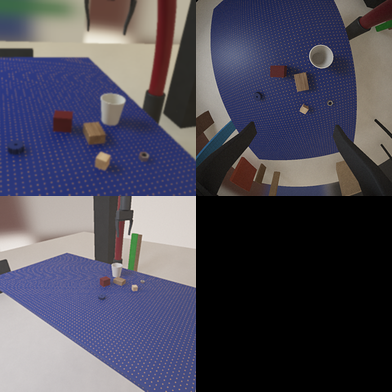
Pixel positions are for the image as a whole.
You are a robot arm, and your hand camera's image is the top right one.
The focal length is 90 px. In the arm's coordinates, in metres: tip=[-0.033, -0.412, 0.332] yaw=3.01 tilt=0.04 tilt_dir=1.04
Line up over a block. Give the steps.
Block: pixel (301, 82)
Going straight down, the gripper lands at: (302, 82)
Gap right in the image ≈ -0.002 m
Gap up in the image ≈ 0.004 m
Image right, in the arm's axes = (cos(yaw), sin(yaw)) = (cos(3.01), sin(3.01)) = (-0.991, 0.131)
Image up, in the arm's axes = (-sin(yaw), cos(yaw)) = (-0.131, -0.991)
Move = gap right · image right + gap up · image up = -0.002 · (-0.991, 0.131) + 0.004 · (-0.131, -0.991) = (0.001, -0.004) m
New position = tip + move = (-0.033, -0.412) + (0.001, -0.004) = (-0.032, -0.416) m
Length of the move = √(0.001² + (-0.004)²) = 0.004 m
Lined up already (within 0.02 m)? 0.004 < 0.02, so yes
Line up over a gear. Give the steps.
Gear: pixel (257, 96)
Going straight down, the gripper lands at: (302, 82)
Gap right in the image ≈ -0.218 m
Gap up in the image ≈ -0.069 m
Image right, in the arm's axes = (cos(yaw), sin(yaw)) = (cos(3.01), sin(3.01)) = (-0.991, 0.131)
Image up, in the arm's axes = (-sin(yaw), cos(yaw)) = (-0.131, -0.991)
Move = gap right · image right + gap up · image up = -0.218 · (-0.991, 0.131) + (-0.069) · (-0.131, -0.991) = (0.225, 0.040) m
New position = tip + move = (-0.033, -0.412) + (0.225, 0.040) = (0.192, -0.372) m
Length of the move = √(0.225² + 0.040²) = 0.229 m
Lined up already (within 0.02 m)? 0.229 ≥ 0.02, so no
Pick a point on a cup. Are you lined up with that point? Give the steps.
Cup: pixel (321, 56)
Going straight down, the gripper lands at: (302, 82)
Gap right in the image ≈ 0.078 m
Gap up in the image ≈ 0.116 m
Image right, in the arm's axes = (cos(yaw), sin(yaw)) = (cos(3.01), sin(3.01)) = (-0.991, 0.131)
Image up, in the arm's axes = (-sin(yaw), cos(yaw)) = (-0.131, -0.991)
Move = gap right · image right + gap up · image up = 0.078 · (-0.991, 0.131) + 0.116 · (-0.131, -0.991) = (-0.092, -0.105) m
New position = tip + move = (-0.033, -0.412) + (-0.092, -0.105) = (-0.125, -0.517) m
Length of the move = √((-0.092)² + (-0.105)²) = 0.140 m
Lined up (within 0.02 m)? 0.140 ≥ 0.02, so no
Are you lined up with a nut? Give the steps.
Nut: pixel (329, 104)
Going straight down, the gripper lands at: (302, 82)
Gap right in the image ≈ 0.137 m
Gap up in the image ≈ -0.104 m
Image right, in the arm's axes = (cos(yaw), sin(yaw)) = (cos(3.01), sin(3.01)) = (-0.991, 0.131)
Image up, in the arm's axes = (-sin(yaw), cos(yaw)) = (-0.131, -0.991)
Move = gap right · image right + gap up · image up = 0.137 · (-0.991, 0.131) + (-0.104) · (-0.131, -0.991) = (-0.122, 0.121) m
New position = tip + move = (-0.033, -0.412) + (-0.122, 0.121) = (-0.155, -0.291) m
Length of the move = √((-0.122)² + 0.121²) = 0.172 m
Lined up (within 0.02 m)? 0.172 ≥ 0.02, so no
